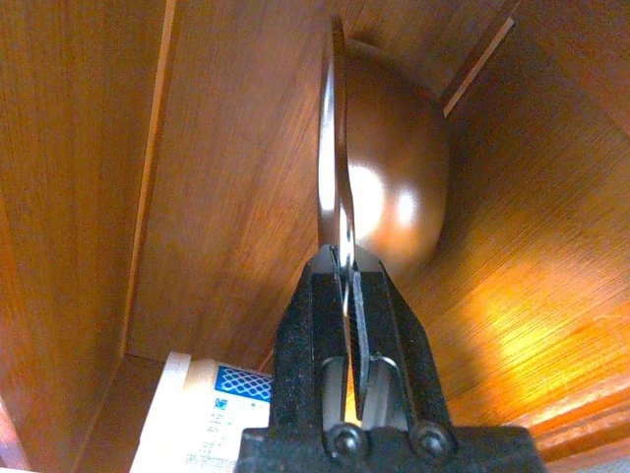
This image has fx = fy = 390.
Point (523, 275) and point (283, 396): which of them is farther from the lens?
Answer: Point (523, 275).
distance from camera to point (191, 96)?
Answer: 25.5 cm.
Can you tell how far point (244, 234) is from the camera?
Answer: 35.1 cm.
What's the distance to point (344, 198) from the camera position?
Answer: 9.9 cm.
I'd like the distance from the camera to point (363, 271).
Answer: 9.1 cm.
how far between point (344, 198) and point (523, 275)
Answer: 11.2 cm.
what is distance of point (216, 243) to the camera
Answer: 36.5 cm.
